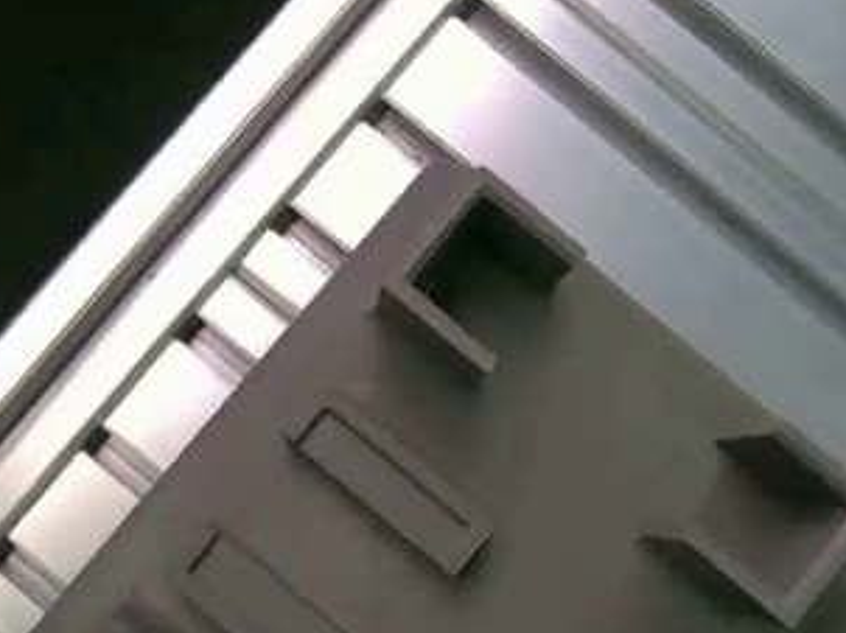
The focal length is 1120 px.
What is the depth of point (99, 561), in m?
0.29
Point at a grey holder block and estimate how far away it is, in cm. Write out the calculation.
Pixel: (780, 522)
Opposite edges: (726, 581), (816, 453)
Size in pixels = sqrt((816 - 726)^2 + (581 - 453)^2) = 156 px
True size ≈ 3.7 cm
Depth = focal length * true size / size in pixels = 1120 * 3.7 / 156 = 26.6 cm
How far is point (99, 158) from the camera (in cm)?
111.4
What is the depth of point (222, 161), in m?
0.31
